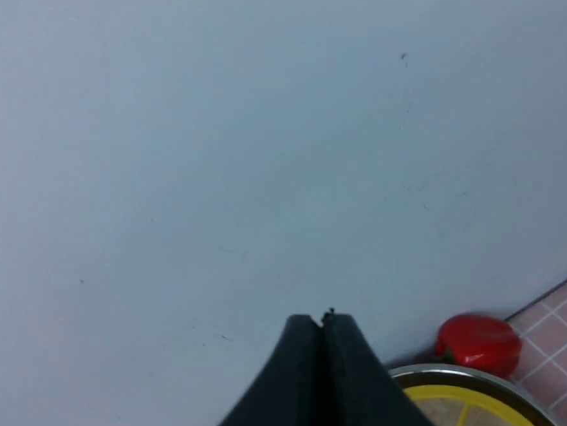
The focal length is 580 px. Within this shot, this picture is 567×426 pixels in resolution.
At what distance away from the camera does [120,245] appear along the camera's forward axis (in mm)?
345

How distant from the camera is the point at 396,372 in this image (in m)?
0.582

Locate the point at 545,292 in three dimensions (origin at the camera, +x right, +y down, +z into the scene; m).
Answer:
(0.314, 0.096, 0.686)

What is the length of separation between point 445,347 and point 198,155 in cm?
39.0

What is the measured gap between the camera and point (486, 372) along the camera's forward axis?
58.4 centimetres

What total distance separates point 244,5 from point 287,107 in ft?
0.225

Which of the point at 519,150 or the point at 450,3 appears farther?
the point at 519,150

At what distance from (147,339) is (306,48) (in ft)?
0.722

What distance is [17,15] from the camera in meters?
0.250

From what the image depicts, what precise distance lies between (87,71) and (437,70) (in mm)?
223

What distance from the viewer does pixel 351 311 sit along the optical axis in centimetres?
50.5

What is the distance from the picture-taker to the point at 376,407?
8.1 centimetres

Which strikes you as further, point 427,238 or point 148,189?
point 427,238

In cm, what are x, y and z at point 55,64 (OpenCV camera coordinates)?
(-10.3, -6.7, 26.8)

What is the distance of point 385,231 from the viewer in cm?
46.1

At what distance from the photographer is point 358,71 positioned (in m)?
0.353

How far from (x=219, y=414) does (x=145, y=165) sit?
0.873ft

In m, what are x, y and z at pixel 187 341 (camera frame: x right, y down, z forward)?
(-0.069, 0.093, 0.423)

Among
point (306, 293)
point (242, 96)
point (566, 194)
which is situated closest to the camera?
point (242, 96)

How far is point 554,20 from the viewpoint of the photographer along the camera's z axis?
0.411 m

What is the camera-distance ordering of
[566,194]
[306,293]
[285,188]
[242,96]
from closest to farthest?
[242,96] < [285,188] < [306,293] < [566,194]

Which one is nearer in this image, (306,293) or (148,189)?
(148,189)
